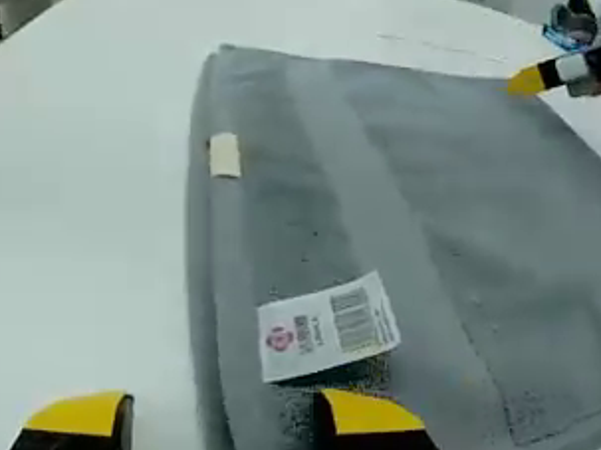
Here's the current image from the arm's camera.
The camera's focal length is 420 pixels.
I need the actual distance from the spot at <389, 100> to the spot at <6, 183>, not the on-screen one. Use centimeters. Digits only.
28.8
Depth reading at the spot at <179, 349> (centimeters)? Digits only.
14.6
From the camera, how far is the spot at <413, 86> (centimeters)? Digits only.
36.8
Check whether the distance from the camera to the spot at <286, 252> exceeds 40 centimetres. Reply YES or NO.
NO.
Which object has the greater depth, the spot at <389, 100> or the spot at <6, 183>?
spot at <389, 100>
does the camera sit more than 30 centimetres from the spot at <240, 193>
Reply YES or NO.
NO.
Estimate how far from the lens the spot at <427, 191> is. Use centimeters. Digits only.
23.3
